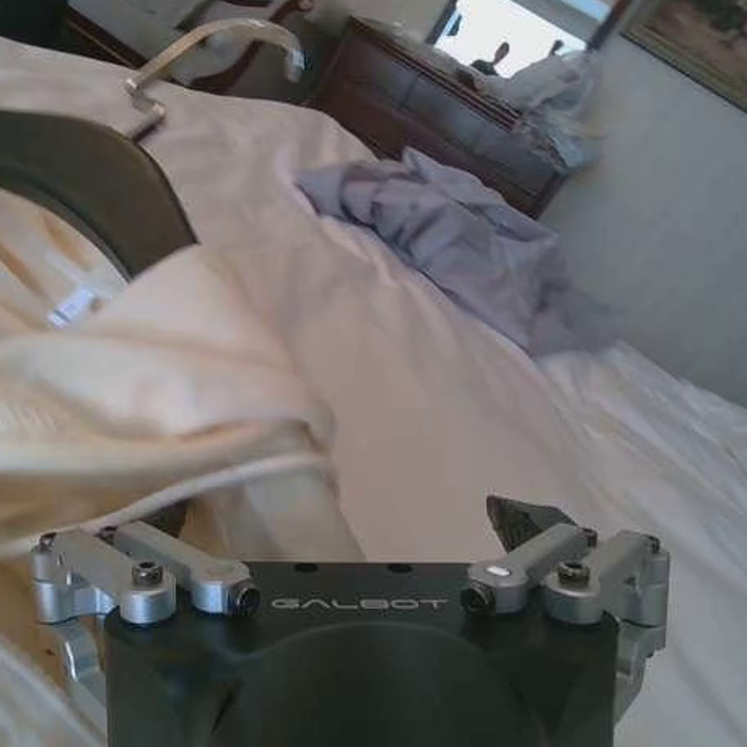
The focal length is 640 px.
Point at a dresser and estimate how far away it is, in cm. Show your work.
Location: (391, 91)
Endpoints: (333, 62), (558, 186)
Size in the image = √((558 - 333)² + (186 - 62)²) = 257 px
Actual size ≈ 110.5 cm
Depth = focal length × actual size / size in the image = 640 × 110.5 / 257 = 275.2 cm
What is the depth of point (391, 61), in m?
2.70
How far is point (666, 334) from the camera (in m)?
3.01
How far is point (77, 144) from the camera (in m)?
0.23
